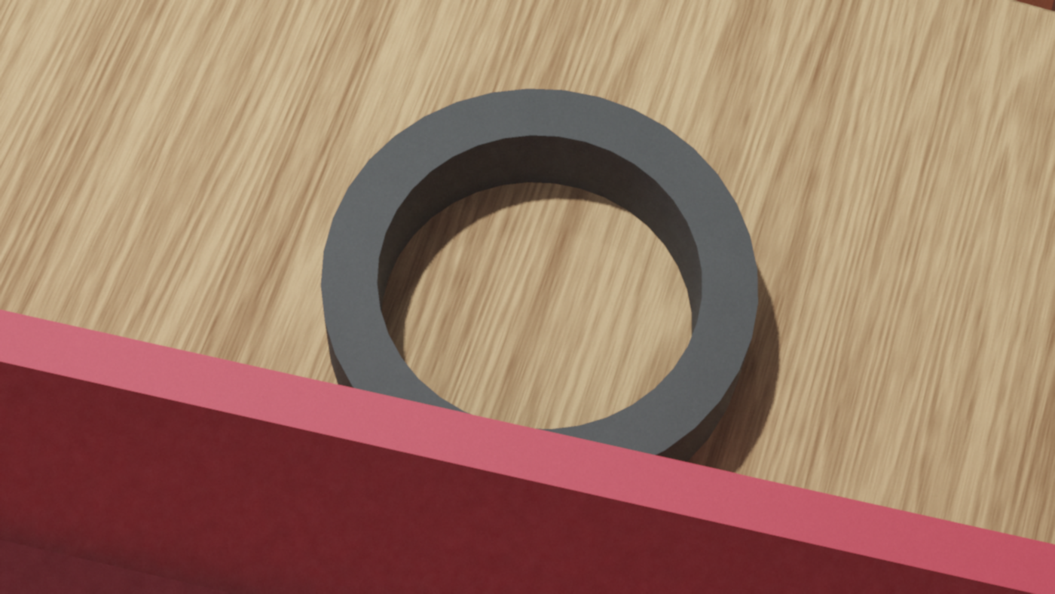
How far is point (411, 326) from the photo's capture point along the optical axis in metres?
0.496

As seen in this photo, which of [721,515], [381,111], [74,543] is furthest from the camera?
[381,111]

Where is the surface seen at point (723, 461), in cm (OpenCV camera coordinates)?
(4.7, 3.9, 48.3)

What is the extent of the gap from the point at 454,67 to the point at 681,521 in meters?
0.205

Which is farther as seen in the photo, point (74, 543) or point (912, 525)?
point (74, 543)

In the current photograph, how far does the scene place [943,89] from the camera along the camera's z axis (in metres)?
0.529

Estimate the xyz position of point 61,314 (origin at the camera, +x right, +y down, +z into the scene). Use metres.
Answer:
(-0.113, 0.004, 0.494)

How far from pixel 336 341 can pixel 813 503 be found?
0.151 metres

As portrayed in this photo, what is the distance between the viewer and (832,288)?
504 mm

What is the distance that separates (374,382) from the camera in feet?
1.520

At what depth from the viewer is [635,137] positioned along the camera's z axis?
1.615 ft

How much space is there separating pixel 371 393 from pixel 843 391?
169 mm

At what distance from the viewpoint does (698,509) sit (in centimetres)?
35.1

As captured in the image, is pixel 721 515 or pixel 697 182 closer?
pixel 721 515

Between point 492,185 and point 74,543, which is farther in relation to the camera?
point 492,185

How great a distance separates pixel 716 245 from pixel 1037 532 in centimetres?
10.1

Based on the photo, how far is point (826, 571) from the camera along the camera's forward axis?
35.9 cm

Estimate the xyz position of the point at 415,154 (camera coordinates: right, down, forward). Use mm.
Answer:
(-27, -34, 489)

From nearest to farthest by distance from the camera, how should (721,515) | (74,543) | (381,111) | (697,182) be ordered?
1. (721,515)
2. (74,543)
3. (697,182)
4. (381,111)

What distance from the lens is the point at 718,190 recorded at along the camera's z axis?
0.487 meters

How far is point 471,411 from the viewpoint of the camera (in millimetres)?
487

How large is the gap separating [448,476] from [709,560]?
50 mm

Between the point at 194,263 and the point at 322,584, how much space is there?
10.1 cm
